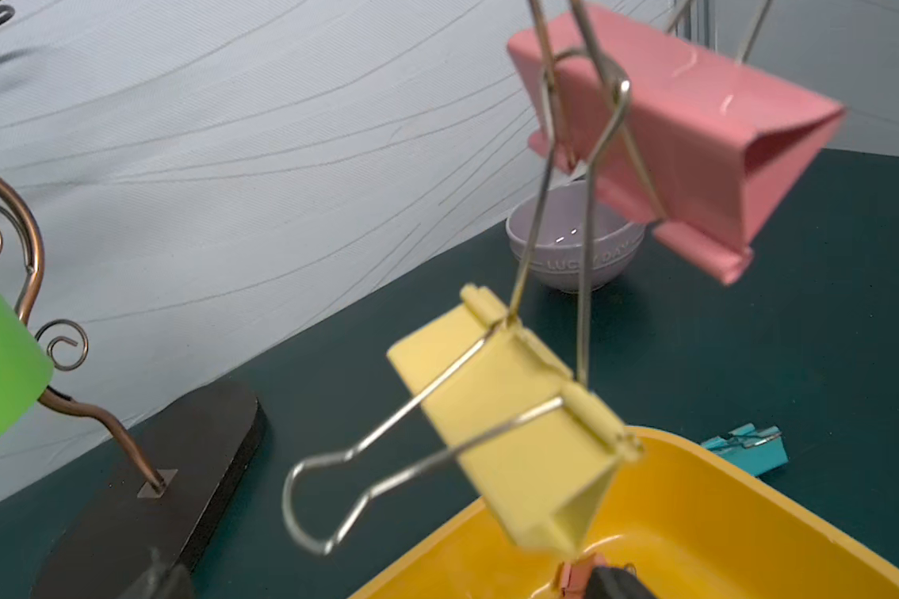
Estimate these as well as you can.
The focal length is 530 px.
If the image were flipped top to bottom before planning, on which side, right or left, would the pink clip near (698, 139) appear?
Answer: right
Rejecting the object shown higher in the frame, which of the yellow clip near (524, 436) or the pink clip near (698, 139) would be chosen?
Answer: the yellow clip
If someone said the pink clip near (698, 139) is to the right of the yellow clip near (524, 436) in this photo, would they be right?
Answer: yes
